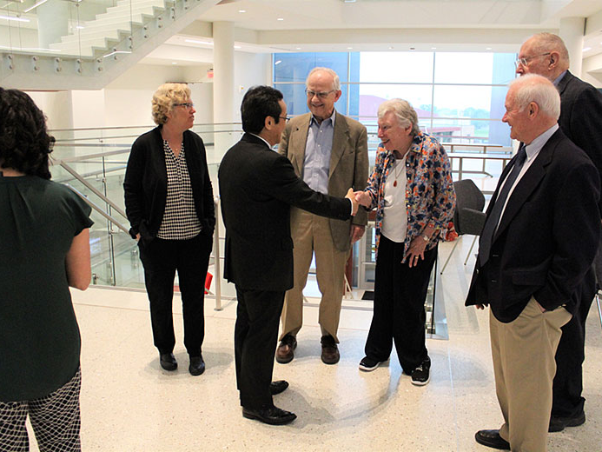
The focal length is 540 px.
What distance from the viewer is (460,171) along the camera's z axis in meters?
9.20

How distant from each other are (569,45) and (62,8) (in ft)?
33.0

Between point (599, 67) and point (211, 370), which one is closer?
point (211, 370)

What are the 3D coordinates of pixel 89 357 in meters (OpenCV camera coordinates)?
(-1.33, 0.83, 3.45)

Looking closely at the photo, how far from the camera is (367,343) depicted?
3.31 m

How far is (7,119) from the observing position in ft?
5.04

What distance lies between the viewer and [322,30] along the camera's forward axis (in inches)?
597

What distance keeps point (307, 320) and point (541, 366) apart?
212 cm

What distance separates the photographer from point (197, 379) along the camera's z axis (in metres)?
3.20

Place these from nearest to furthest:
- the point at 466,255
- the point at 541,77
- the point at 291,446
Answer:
the point at 541,77 → the point at 291,446 → the point at 466,255

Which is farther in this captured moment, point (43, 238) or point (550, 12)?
point (550, 12)

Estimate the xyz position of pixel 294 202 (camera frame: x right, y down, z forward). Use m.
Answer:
(-0.03, -0.10, 2.44)

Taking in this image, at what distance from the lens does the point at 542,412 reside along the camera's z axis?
86.8 inches

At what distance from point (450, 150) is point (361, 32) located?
5883 mm

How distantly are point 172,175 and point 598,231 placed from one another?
6.90 feet

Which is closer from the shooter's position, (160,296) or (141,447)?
(141,447)

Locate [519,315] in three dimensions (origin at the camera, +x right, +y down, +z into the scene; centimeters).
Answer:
(87, 36, 216)

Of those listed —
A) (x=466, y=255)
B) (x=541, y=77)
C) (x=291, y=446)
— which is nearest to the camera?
(x=541, y=77)

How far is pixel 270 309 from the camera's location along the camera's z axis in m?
2.57

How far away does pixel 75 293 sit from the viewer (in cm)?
464

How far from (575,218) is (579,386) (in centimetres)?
112

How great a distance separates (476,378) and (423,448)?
0.81 m

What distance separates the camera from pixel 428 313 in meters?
3.88
